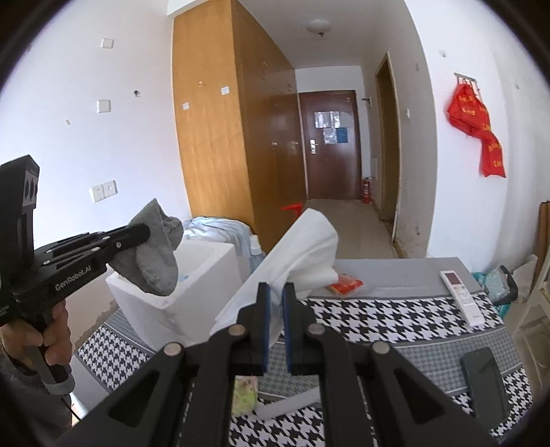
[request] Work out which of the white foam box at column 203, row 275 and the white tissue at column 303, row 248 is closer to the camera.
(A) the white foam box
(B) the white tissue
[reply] B
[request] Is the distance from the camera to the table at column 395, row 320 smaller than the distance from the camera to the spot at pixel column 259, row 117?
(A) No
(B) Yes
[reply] B
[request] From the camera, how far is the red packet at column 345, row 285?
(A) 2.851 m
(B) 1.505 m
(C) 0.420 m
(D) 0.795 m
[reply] C
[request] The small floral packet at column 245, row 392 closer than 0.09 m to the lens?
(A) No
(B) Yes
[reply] A
